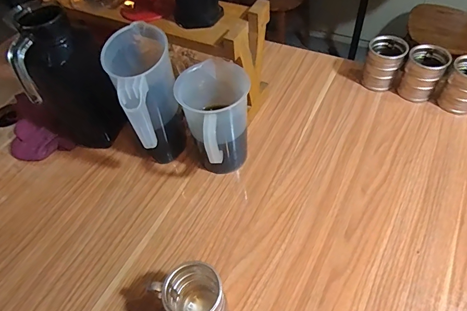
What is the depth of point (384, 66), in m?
0.667
